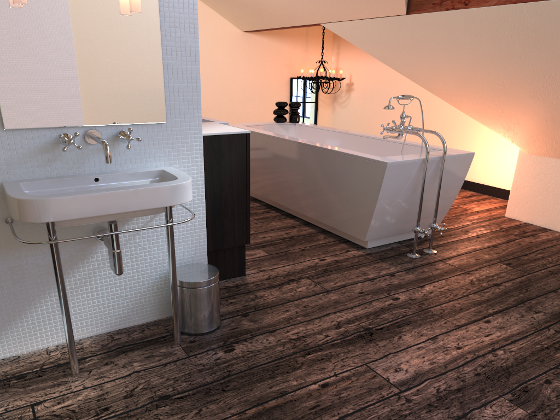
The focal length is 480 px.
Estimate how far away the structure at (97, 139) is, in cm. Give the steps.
Edges: (61, 142), (141, 138)
True size ≈ 30.1 cm
Apparent size = √((141 − 61)² + (142 − 138)²) = 80 px
Distance = focal length × true size ÷ apparent size = 480 × 30.1 ÷ 80 = 180.6 cm
